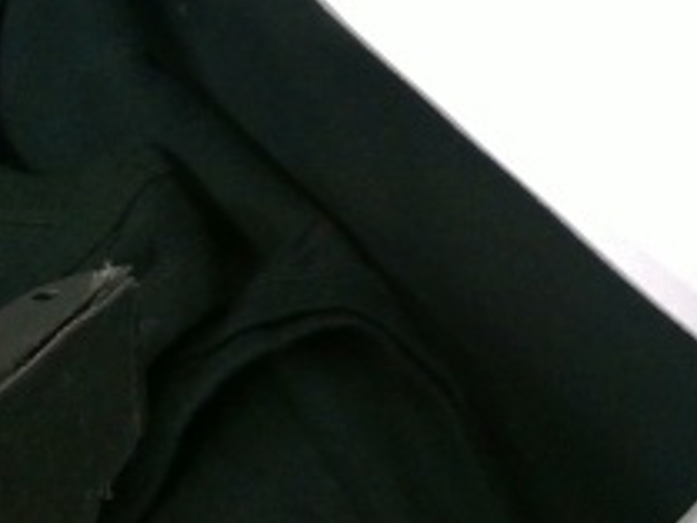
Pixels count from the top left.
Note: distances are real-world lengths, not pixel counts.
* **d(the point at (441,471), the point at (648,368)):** 5.2 cm
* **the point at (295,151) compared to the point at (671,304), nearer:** the point at (671,304)
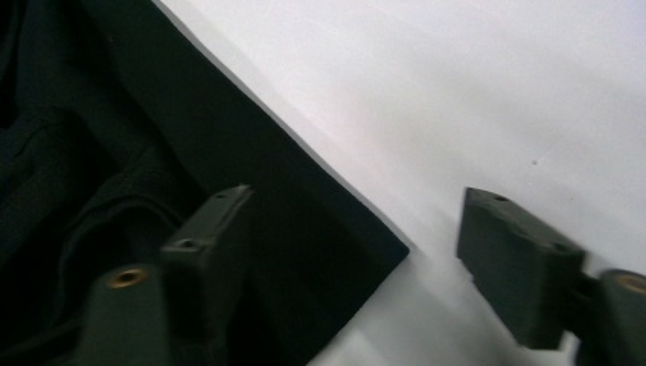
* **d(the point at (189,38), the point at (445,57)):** 13.5 cm
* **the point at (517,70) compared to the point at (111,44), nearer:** the point at (517,70)
